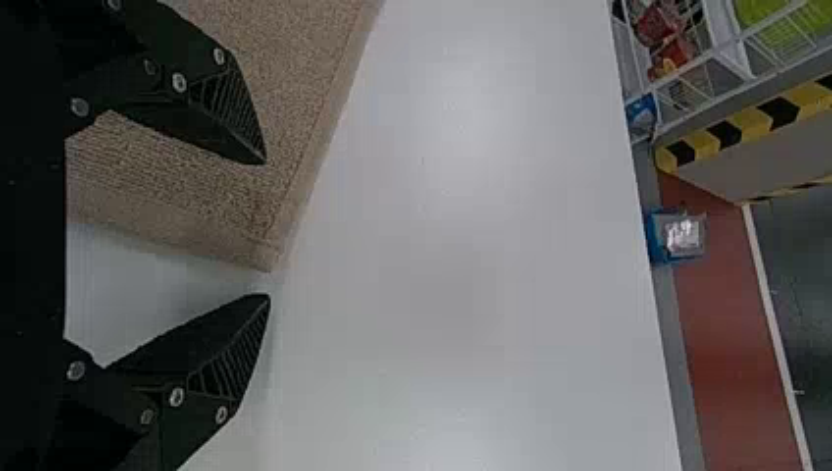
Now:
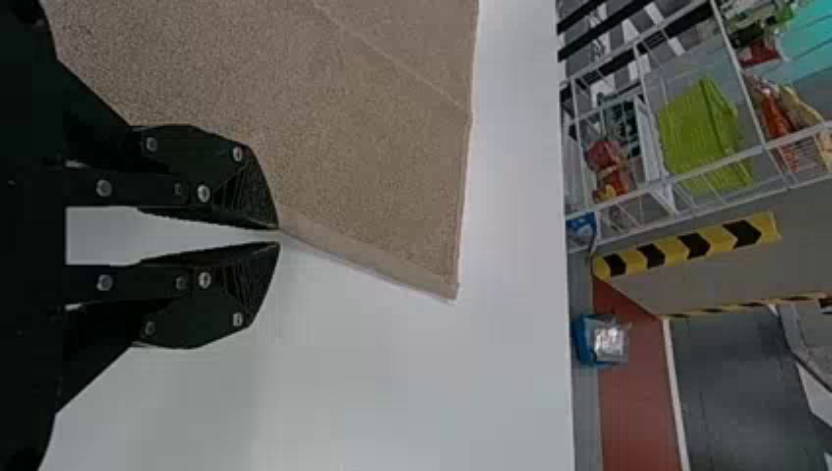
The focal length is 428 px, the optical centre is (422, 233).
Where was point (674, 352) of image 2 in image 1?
[758, 238]
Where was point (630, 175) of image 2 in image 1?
[693, 42]
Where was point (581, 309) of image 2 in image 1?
[648, 205]
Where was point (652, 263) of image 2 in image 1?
[726, 143]
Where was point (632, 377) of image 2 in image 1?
[712, 270]
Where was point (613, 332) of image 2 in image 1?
[686, 225]
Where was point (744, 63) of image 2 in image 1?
out of view
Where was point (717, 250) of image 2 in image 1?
[808, 112]
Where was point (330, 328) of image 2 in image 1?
[328, 209]
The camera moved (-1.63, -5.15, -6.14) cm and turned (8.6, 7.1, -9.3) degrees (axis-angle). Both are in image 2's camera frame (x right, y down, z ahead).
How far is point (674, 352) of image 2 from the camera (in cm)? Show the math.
In image 1: (758, 238)
Lens distortion: small
With the camera's turn undone = (758, 238) rotated by (-8.6, -7.1, 9.3) degrees = (676, 347)
Disparity in y = 347 - 352 = -5 px, too small to triangulate
Depth ≈ 268.0 cm
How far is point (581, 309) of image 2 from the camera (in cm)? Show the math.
In image 1: (648, 205)
Lens distortion: small
With the camera's turn undone = (648, 205) rotated by (-8.6, -7.1, 9.3) degrees = (582, 300)
Disparity in y = 300 - 309 = -9 px, too small to triangulate
Depth ≈ 205.9 cm
